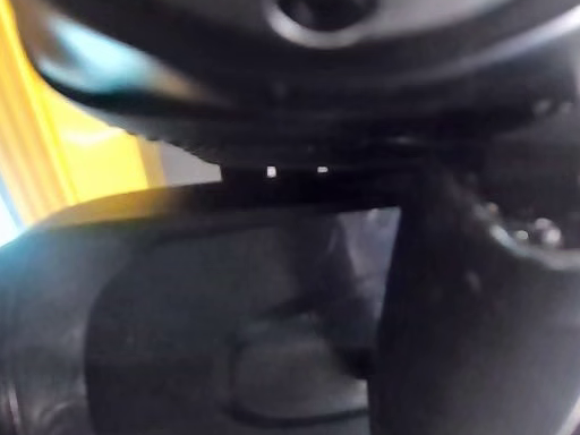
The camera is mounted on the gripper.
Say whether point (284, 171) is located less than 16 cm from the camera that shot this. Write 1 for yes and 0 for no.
1
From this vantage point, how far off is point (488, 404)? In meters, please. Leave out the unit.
0.045
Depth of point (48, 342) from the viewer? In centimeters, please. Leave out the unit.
6.7
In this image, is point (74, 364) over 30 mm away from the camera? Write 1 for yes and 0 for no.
1
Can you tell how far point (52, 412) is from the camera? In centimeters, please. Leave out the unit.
6.4
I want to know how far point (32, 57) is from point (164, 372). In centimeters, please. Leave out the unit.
6.7
